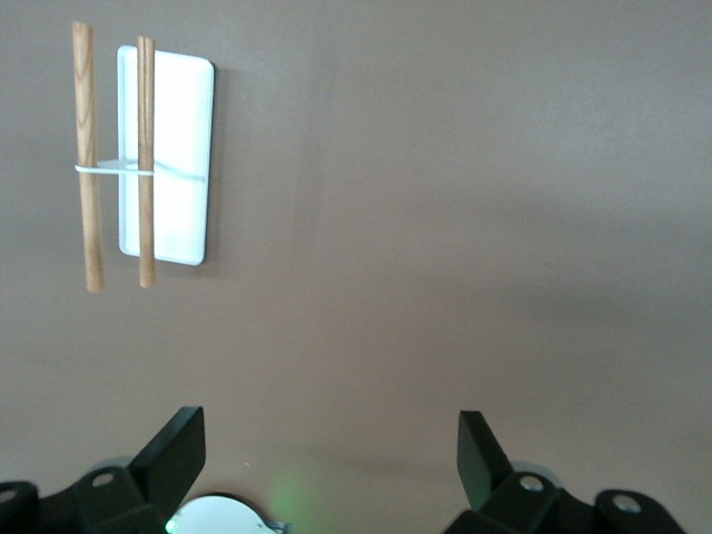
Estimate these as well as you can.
(1) Camera distance of point column 688, row 412?
a) 115.5cm
b) 81.4cm
c) 164.0cm
d) 57.4cm
Solution: d)
(2) Distance of point column 67, row 106 from camera < 30cm?
a) No
b) Yes
Solution: a)
(3) So how far away from us is point column 256, row 517 in this picture?
a) 92.6cm
b) 65.1cm
Solution: b)
(4) Taking 25cm as the threshold, is point column 395, row 269 beyond it from the camera?
a) No
b) Yes
Solution: b)
(5) Find the distance between point column 543, row 517 and the camera.
a) 65.4cm
b) 34.1cm
c) 9.3cm
d) 17.8cm
Solution: c)
(6) Please tell me the depth of point column 79, row 247 as seen from the camera.
a) 131.9cm
b) 54.9cm
c) 85.1cm
d) 35.4cm
Solution: b)
(7) Could you estimate how far point column 483, row 107 is from the camera?
a) 154.9cm
b) 47.7cm
c) 86.0cm
Solution: b)
